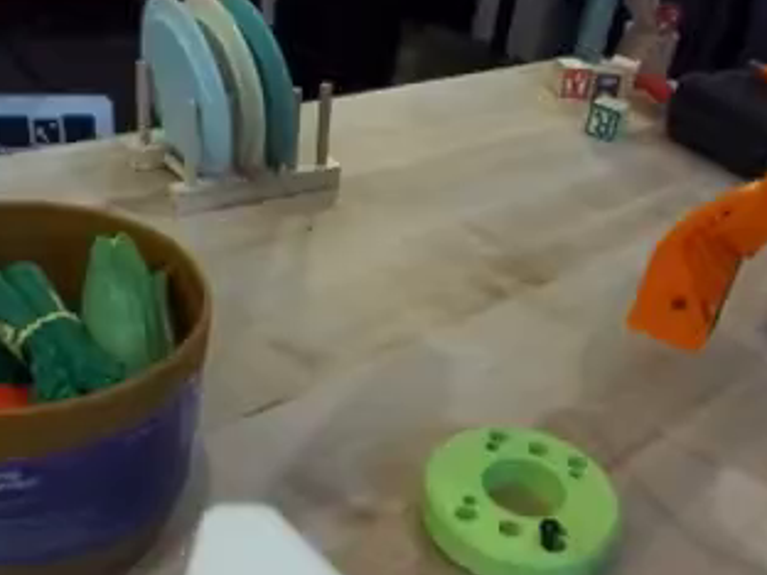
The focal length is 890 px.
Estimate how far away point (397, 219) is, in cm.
63.1
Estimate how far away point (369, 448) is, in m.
0.431
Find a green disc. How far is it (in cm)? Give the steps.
Position in the image: (519, 495)
Endpoints: (424, 508), (618, 508)
Size in pixels = 618 − 424 = 194 px
Actual size ≈ 8.7 cm
Distance from the camera = focal length × actual size / size in pixels = 890 × 8.7 / 194 = 39.9 cm
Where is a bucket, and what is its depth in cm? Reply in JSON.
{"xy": [33, 487], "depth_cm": 28.4}
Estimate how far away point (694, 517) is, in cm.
43.2
